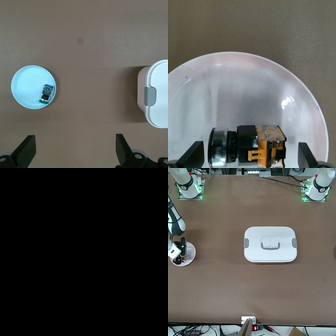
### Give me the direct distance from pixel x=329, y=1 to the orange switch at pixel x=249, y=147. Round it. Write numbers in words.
sixteen centimetres

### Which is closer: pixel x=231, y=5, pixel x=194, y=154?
pixel x=194, y=154

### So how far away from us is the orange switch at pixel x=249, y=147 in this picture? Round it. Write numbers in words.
fourteen centimetres

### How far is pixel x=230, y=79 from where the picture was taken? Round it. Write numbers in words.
sixteen centimetres

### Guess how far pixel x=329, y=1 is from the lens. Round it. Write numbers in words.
fifteen centimetres

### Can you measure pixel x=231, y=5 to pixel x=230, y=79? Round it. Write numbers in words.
seven centimetres

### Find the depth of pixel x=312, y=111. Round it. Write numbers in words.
fifteen centimetres

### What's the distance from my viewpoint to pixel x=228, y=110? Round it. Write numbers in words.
seventeen centimetres

